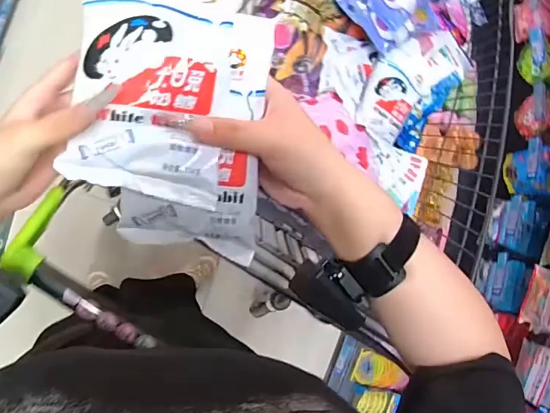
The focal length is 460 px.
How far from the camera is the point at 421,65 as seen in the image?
80.2 cm

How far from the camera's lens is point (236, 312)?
136.6cm

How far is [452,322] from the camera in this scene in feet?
1.130

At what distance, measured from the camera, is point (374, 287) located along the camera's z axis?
34.8cm

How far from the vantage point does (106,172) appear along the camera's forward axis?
0.996 ft

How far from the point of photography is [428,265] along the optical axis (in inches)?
13.48

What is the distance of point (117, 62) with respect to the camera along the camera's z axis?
282 millimetres
